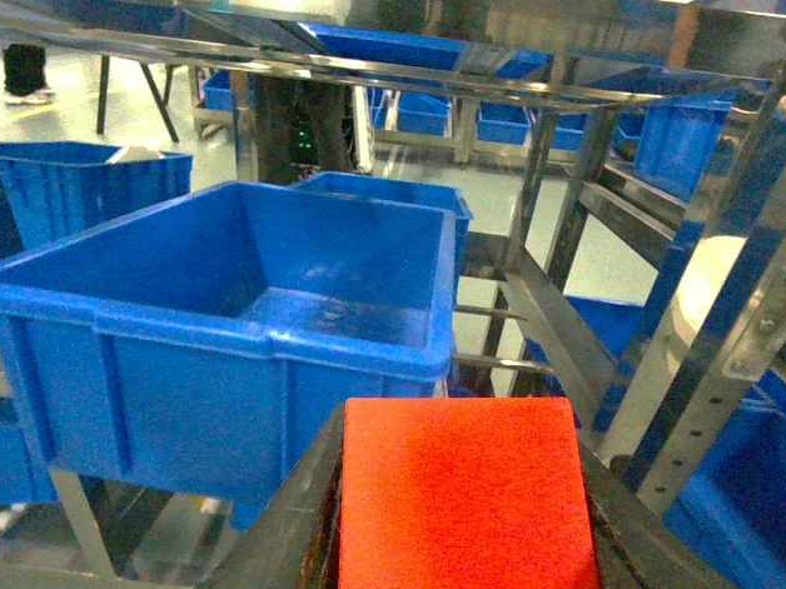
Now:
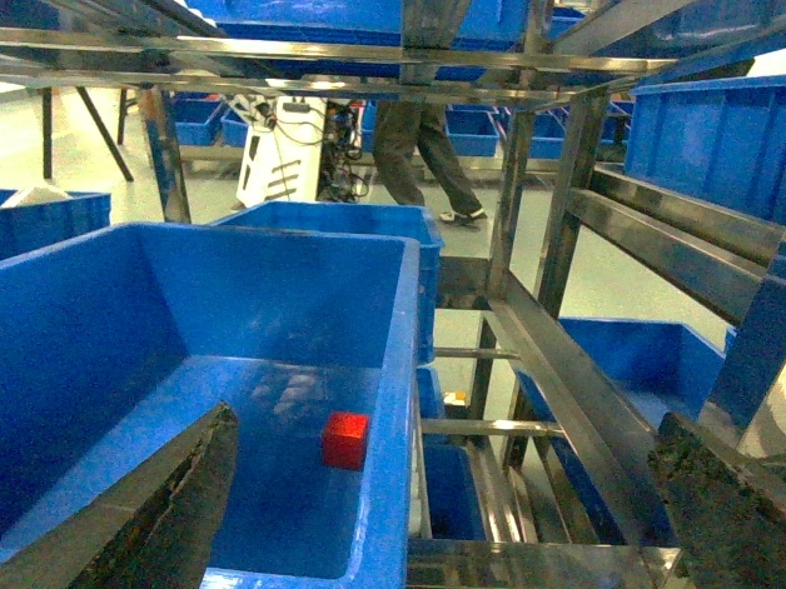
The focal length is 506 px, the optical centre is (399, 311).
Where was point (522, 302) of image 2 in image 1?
[533, 274]
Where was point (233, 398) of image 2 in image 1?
[306, 318]
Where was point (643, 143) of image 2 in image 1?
[651, 146]
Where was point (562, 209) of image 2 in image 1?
[574, 198]
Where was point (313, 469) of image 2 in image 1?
hidden
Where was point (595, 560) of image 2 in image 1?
hidden
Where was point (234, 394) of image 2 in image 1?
[307, 316]
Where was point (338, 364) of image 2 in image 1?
[383, 304]
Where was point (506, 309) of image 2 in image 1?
[519, 280]
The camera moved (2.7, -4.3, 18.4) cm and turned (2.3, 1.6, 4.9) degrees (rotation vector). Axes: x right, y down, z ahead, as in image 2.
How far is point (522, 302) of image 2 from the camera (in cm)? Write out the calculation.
In image 1: (533, 274)
Lens distortion: small
With the camera's turn undone = (533, 274) rotated by (-2.3, -1.6, -4.9) degrees = (515, 284)
Disparity in y = 284 − 302 = -18 px
Pixels from centre = 284 − 311 = -27 px
Depth = (focal length × move down − pixels from centre × move ahead) / disparity = (506 × (-4.3) − (-27) × 18.4) / (-18) = (-2175.8 − (-496.8)) / (-18) = -1679 / (-18) = 93.3 cm
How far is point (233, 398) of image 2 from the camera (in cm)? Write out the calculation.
In image 1: (306, 318)
Lens distortion: small
With the camera's turn undone = (306, 318) rotated by (-2.3, -1.6, -4.9) degrees = (293, 347)
Disparity in x = 293 − 233 = 60 px
Pixels from centre = 293 − 399 = -106 px
Depth = (focal length × move right − pixels from centre × move ahead) / disparity = (506 × 2.7 − (-106) × 18.4) / 60 = (1366.2 − (-1950.4)) / 60 = 3316.6 / 60 = 55.3 cm
